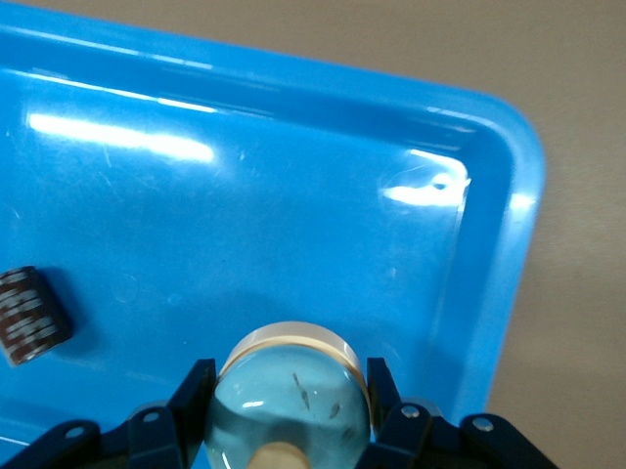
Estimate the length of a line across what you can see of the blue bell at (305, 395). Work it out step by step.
Actual size ≈ 5.3 cm
Opposite edges: (213, 395), (369, 395)
Size in the image = 369 - 213 = 156 px
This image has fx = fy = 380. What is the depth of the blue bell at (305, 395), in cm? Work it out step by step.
Distance = focal length · actual size / size in the image = 380 · 5.3 / 156 = 12.9 cm
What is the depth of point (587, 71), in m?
0.190
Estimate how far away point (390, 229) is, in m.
0.200
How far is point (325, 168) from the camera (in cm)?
20.1
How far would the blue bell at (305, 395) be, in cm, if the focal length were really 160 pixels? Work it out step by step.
Distance = focal length · actual size / size in the image = 160 · 5.3 / 156 = 5.4 cm
